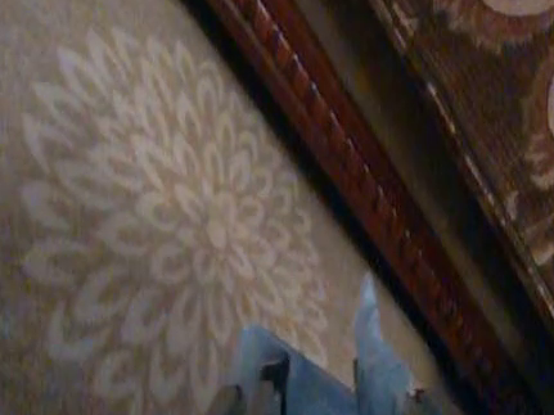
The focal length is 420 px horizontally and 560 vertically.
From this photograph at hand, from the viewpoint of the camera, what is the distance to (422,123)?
1.893ft

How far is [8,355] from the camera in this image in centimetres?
32.7

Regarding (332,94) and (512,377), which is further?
(512,377)

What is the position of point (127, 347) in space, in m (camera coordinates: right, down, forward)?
(-0.140, 0.099, 0.397)

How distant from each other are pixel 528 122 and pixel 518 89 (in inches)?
1.40

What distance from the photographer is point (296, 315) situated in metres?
0.592

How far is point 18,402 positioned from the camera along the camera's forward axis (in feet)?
1.052

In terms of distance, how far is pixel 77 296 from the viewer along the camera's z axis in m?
0.381

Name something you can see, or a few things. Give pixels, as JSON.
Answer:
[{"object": "bag", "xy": [374, 337]}]

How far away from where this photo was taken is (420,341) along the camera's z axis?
2.829 feet

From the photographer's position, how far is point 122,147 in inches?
18.70

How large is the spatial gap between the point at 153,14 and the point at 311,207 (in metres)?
0.325

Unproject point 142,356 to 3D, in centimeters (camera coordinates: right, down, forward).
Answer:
(-12.9, 10.8, 40.4)

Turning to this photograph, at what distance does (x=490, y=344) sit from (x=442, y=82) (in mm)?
477

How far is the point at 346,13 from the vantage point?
533mm

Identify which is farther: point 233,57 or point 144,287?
point 233,57

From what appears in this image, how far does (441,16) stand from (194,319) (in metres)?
0.356

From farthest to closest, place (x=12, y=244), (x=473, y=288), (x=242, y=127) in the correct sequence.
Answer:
(x=473, y=288) → (x=242, y=127) → (x=12, y=244)
